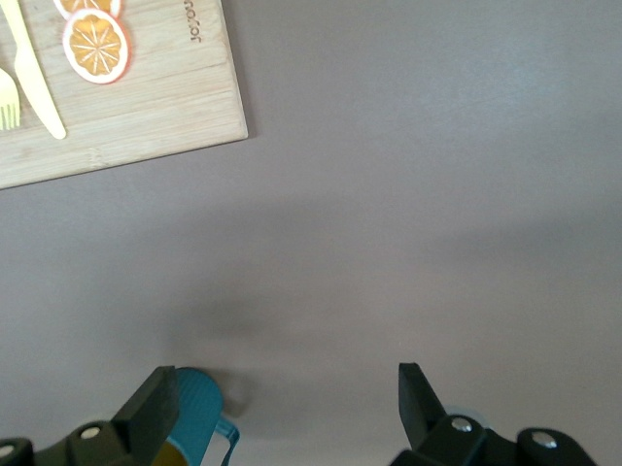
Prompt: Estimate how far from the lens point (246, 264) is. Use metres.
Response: Point (246, 264) sits about 0.371m away.

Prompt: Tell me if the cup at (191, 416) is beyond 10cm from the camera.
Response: yes

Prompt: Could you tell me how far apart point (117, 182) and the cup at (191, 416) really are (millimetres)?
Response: About 232mm, straight-line.

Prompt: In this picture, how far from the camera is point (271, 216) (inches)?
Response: Its depth is about 14.1in.

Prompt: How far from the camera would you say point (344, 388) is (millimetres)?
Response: Estimated at 390mm.

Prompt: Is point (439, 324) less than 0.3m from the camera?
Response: no

